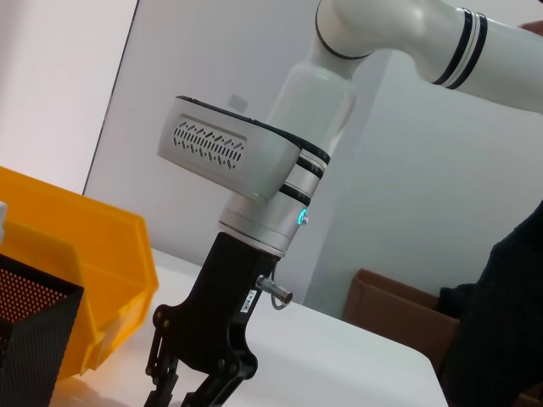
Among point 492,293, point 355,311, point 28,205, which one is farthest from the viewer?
point 355,311

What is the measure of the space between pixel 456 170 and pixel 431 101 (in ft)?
1.125

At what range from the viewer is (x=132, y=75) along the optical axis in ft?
2.677

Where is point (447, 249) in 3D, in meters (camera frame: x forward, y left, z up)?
(2.506, -0.874, -0.212)

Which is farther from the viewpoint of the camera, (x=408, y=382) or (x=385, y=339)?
(x=385, y=339)

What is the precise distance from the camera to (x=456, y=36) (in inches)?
14.44

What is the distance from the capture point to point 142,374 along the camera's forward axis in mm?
451

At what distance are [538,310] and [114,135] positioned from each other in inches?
34.22

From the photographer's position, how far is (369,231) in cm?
252.9

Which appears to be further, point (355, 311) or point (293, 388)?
point (355, 311)

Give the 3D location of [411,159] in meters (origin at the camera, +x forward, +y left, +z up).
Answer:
(2.459, -0.688, 0.219)

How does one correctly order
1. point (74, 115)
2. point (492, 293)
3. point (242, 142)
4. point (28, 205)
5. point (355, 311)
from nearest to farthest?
point (242, 142) < point (28, 205) < point (74, 115) < point (492, 293) < point (355, 311)

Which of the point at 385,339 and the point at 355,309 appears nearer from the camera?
the point at 385,339

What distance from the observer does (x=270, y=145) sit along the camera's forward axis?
0.347 m

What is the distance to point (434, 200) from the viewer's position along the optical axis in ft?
8.133

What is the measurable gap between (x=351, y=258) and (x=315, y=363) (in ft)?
6.558

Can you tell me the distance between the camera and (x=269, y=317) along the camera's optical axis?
26.65 inches

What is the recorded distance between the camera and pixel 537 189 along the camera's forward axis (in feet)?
7.951

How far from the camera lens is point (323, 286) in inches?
101.67

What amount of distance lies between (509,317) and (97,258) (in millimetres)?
895

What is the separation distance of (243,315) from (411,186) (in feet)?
7.329

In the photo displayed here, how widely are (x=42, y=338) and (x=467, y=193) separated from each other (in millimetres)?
2425

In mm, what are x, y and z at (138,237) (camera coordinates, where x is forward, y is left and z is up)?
(488, 120, -30)
